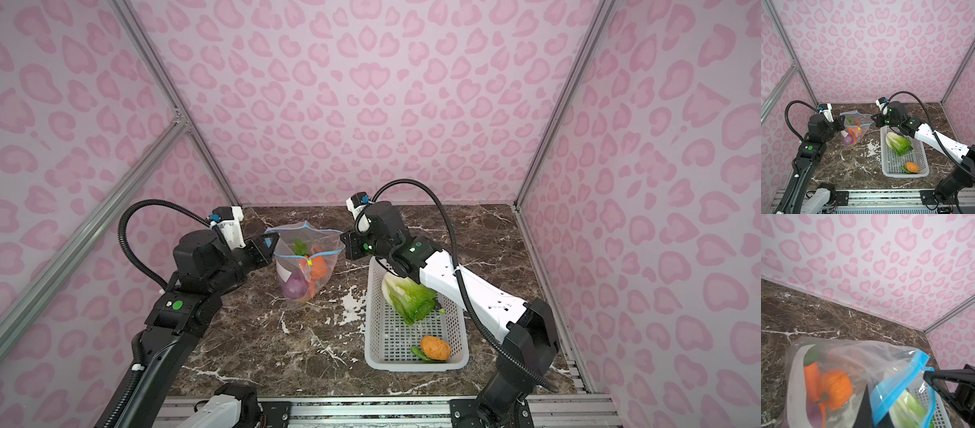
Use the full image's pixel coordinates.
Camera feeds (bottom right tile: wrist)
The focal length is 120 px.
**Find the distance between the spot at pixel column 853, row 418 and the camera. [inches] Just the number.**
6.0

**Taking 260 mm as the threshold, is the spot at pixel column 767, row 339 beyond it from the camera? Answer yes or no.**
yes

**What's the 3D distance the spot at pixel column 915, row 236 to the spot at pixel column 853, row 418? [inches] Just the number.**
21.8

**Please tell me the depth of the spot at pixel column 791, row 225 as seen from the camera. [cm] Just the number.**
39.0

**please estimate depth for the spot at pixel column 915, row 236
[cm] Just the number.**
45.2

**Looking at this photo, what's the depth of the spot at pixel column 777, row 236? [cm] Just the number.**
40.7

